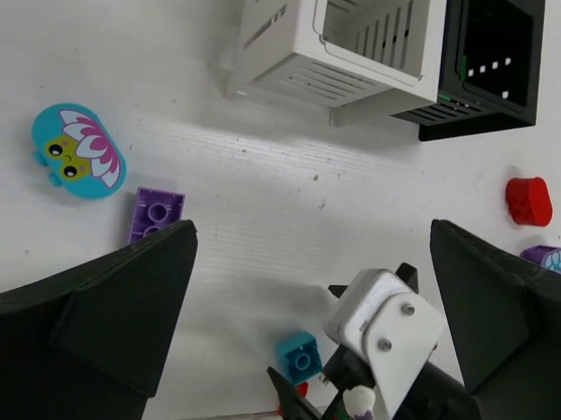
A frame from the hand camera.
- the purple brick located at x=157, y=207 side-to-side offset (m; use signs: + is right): -0.113
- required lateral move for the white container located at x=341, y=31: right
